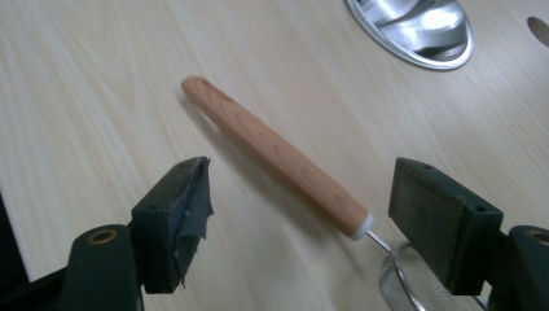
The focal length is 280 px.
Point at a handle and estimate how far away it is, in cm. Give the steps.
Pixel: (334, 205)
Endpoints: (189, 76), (365, 232)
Apparent span = sqrt((365 - 189)^2 + (232 - 76)^2) = 235 px
True span ≈ 12.3 cm
Distance = focal length * true span / apparent span = 280 * 12.3 / 235 = 14.7 cm
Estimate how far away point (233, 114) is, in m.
0.146
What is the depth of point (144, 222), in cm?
6.5
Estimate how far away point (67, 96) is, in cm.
14.6
